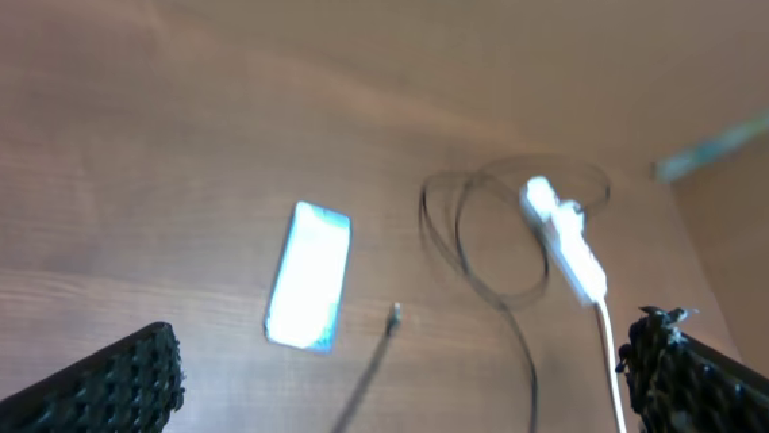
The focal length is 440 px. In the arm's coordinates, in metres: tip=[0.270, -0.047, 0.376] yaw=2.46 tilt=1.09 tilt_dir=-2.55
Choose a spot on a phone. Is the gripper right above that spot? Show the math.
Phone: pixel (310, 283)
Spot straight below the gripper: (171, 428)
Error right in the image ≈ 0.110 m
Error up in the image ≈ 0.151 m
Image right, in the arm's axes = (cos(yaw), sin(yaw)) = (cos(2.46), sin(2.46)) = (-0.777, 0.630)
Image up, in the arm's axes = (-sin(yaw), cos(yaw)) = (-0.630, -0.777)
Move = error right × image right + error up × image up = 0.110 × (-0.777, 0.630) + 0.151 × (-0.630, -0.777) = (-0.181, -0.048) m
New position = tip + move = (0.270, -0.047) + (-0.181, -0.048) = (0.089, -0.095) m
Length of the move = √((-0.181)² + (-0.048)²) = 0.187 m
Lined up (within 0.02 m)? 0.187 ≥ 0.02, so no
